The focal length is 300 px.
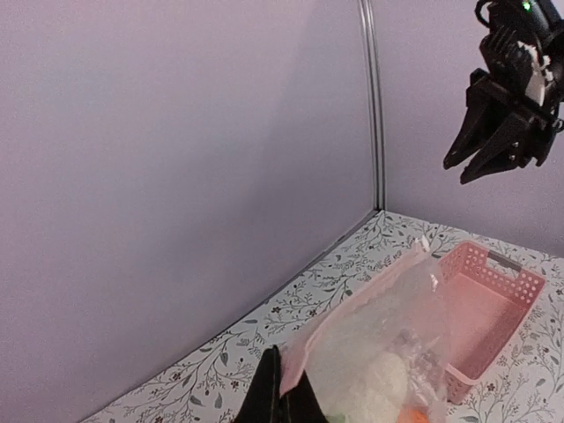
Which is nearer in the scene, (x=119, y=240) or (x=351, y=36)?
(x=119, y=240)

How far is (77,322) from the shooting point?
352mm

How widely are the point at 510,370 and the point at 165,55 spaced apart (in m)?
0.730

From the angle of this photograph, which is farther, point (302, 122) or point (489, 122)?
point (302, 122)

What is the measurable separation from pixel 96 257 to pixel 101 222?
0.169 feet

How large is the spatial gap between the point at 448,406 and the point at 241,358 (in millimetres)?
355

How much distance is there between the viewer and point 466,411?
0.308 metres

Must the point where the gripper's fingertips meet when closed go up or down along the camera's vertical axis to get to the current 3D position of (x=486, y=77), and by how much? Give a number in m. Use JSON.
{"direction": "up", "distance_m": 0.175}

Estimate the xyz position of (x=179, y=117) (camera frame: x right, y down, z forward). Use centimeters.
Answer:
(-15.0, -13.5, 42.1)

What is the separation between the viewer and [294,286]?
2.116 feet

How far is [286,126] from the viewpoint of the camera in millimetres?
587

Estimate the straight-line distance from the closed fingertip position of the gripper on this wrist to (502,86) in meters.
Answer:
0.279

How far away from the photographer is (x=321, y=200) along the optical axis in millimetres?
720

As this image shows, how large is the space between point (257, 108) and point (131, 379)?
1.773 feet

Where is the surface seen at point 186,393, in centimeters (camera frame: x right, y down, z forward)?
(-15.5, 31.1, 42.1)

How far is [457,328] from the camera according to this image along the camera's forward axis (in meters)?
0.447

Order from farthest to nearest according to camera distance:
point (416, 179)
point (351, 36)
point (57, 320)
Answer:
point (416, 179), point (351, 36), point (57, 320)

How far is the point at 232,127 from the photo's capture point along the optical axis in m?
0.495

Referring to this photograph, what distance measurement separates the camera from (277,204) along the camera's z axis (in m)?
0.611

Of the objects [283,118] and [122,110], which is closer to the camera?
[122,110]

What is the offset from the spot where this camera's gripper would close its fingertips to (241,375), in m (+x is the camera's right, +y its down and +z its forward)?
(-0.063, 0.231, 0.356)

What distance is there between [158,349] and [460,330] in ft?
1.778

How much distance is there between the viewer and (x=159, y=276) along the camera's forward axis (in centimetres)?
44.7

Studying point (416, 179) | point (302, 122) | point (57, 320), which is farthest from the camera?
point (416, 179)

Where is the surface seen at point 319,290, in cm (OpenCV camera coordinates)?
(8.6, 17.7, 62.3)

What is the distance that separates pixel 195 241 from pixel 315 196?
0.321m

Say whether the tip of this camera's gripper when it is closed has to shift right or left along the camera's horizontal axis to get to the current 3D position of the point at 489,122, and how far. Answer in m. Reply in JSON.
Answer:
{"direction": "right", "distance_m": 0.198}
